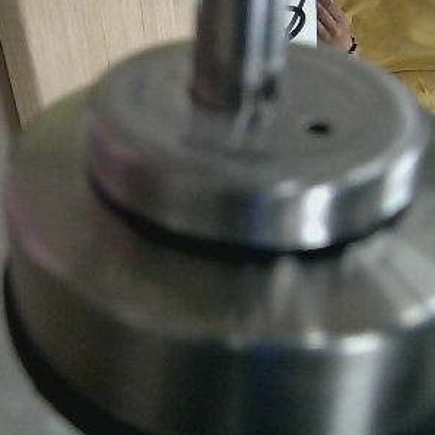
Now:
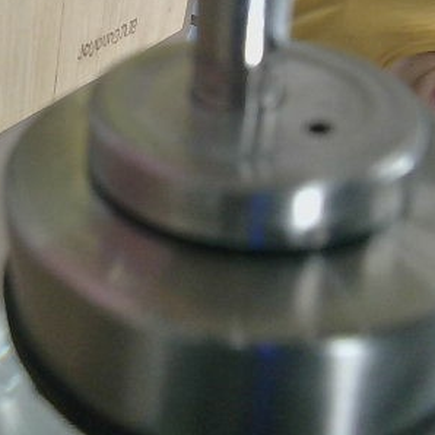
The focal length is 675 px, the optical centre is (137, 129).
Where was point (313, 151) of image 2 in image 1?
moved
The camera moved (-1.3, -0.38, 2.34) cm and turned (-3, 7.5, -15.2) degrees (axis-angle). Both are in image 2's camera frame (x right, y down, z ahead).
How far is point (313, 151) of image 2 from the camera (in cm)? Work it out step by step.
Match in image 1: it moved, so can't triangulate
Estimated depth ≈ 12.9 cm
